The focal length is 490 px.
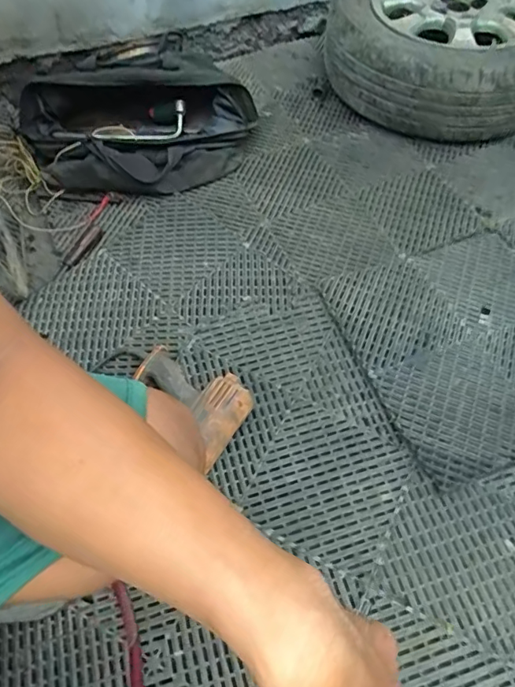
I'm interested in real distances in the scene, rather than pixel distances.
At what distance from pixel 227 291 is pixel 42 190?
1.620ft

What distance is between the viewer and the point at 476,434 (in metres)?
0.729

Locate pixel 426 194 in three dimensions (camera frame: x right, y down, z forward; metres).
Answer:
(0.352, -0.311, 1.029)

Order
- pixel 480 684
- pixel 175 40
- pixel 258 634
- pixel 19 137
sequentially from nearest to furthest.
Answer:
pixel 258 634 < pixel 480 684 < pixel 19 137 < pixel 175 40

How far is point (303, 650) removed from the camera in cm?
24.1

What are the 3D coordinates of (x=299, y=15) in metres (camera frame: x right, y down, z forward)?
(0.121, -0.945, 1.422)

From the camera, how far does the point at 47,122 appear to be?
105.2cm

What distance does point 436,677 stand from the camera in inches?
23.37

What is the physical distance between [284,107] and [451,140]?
0.398 m

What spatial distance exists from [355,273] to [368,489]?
383 millimetres

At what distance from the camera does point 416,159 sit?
3.635 feet

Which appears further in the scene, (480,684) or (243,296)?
(243,296)

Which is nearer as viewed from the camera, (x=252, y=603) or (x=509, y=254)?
(x=252, y=603)

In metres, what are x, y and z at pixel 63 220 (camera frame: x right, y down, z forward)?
(-0.397, -0.251, 1.010)

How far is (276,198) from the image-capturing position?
3.398ft

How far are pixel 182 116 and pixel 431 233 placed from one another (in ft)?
1.948

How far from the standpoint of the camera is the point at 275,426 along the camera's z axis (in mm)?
755

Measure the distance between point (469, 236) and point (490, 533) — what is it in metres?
0.549

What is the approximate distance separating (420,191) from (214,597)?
3.219ft

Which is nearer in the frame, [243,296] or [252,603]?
[252,603]

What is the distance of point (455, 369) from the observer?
0.791m

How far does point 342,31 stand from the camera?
3.417 ft

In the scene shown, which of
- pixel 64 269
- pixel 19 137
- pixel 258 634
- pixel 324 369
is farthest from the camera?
pixel 19 137
